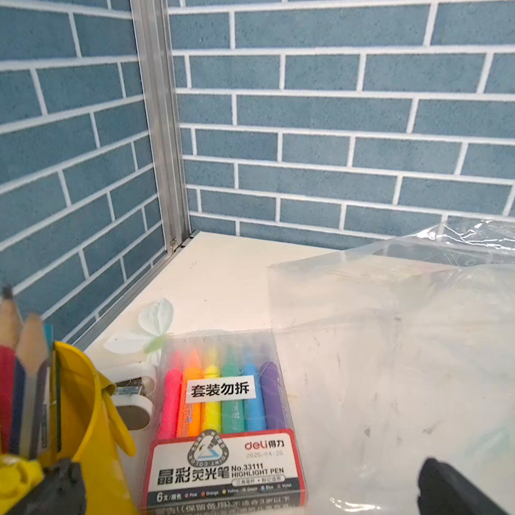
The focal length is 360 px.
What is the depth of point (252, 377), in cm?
27.4
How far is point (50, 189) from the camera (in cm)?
35.6
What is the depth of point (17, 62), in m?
0.307
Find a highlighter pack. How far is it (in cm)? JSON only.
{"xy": [224, 458], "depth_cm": 22.1}
